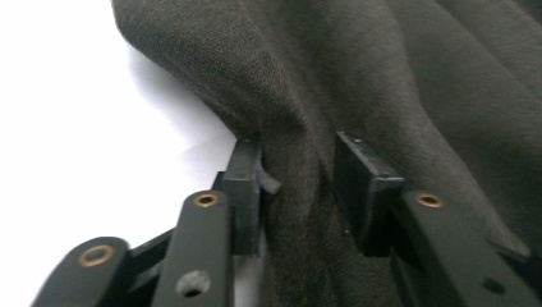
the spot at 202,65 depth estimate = 3.7 in
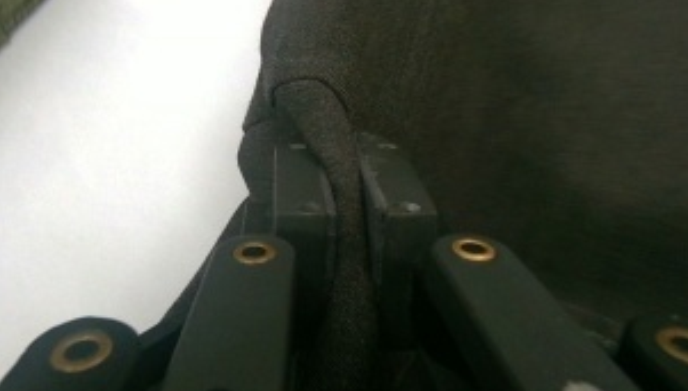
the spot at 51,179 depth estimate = 7.2 in
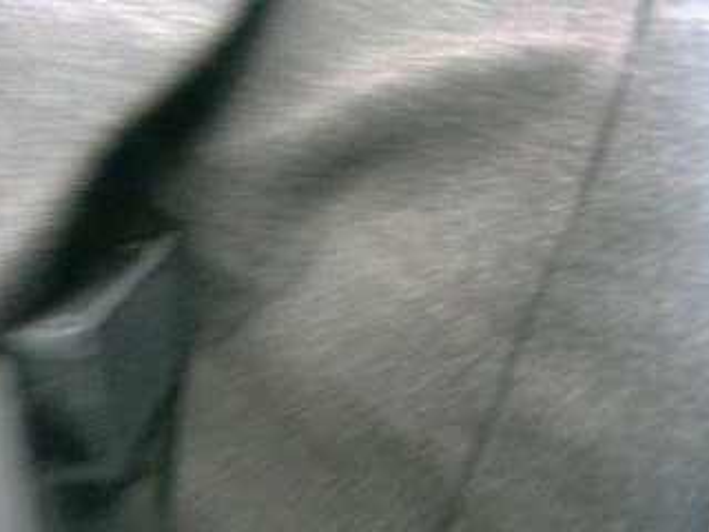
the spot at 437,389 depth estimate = 3.2 in
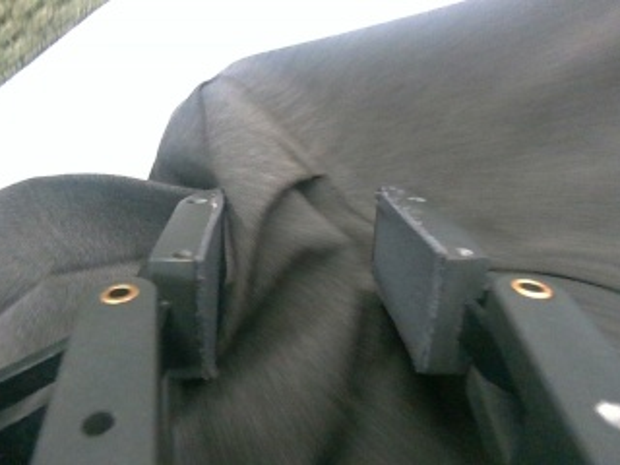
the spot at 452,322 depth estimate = 3.4 in
